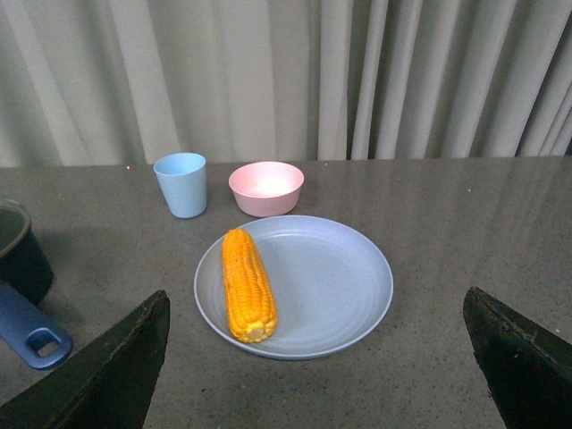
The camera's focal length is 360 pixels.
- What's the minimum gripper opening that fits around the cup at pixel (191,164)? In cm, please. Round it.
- 6 cm
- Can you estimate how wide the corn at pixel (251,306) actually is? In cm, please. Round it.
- 5 cm
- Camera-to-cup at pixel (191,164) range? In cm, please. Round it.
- 55 cm
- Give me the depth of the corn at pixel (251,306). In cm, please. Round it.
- 34 cm
